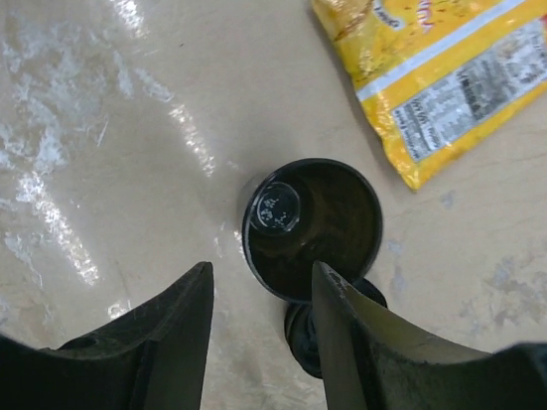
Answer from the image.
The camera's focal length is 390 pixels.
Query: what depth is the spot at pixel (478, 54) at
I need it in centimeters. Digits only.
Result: 32.5
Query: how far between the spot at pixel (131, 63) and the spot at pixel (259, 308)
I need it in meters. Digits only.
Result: 0.221
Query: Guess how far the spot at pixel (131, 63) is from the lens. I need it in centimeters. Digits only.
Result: 28.4
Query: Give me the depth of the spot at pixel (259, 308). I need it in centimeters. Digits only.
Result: 34.0
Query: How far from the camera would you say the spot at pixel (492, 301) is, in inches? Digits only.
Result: 16.2
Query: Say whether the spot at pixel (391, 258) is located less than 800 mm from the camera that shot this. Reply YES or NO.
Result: YES
